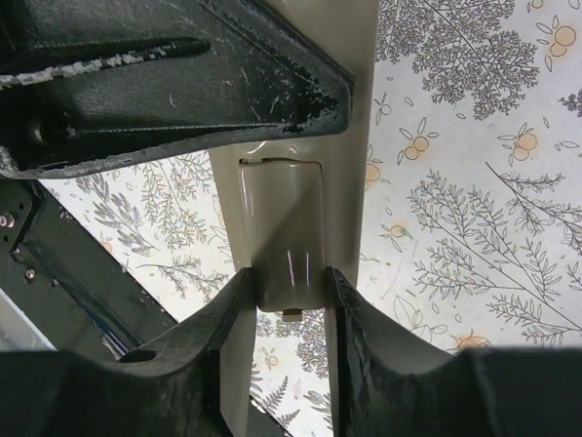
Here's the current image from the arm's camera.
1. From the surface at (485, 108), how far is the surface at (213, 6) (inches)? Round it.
9 in
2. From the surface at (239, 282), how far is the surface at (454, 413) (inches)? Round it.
4 in
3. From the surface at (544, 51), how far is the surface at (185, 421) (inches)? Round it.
11 in
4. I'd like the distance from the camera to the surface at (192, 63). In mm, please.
92 mm
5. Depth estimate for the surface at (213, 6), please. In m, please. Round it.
0.08 m
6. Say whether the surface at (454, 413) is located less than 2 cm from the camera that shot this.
no
